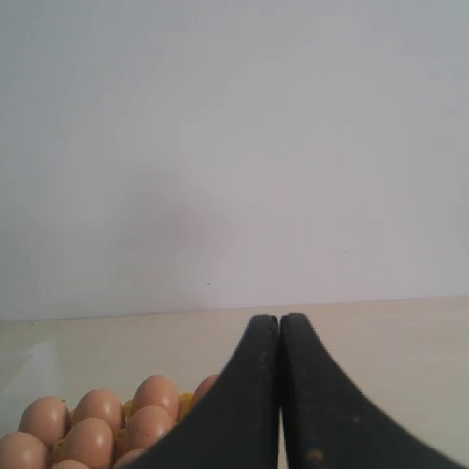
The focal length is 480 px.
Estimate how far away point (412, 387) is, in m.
0.522
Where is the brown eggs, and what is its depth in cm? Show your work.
Location: (99, 430)
Endpoints: (66, 436), (113, 448)
Size in pixels = √((113 - 66)² + (448 - 436)²) = 49 px
True size ≈ 3.7 cm
Depth = focal length · true size / size in pixels = 480 · 3.7 / 49 = 36.2 cm
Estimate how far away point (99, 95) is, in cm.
63.8
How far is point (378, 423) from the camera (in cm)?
7.1
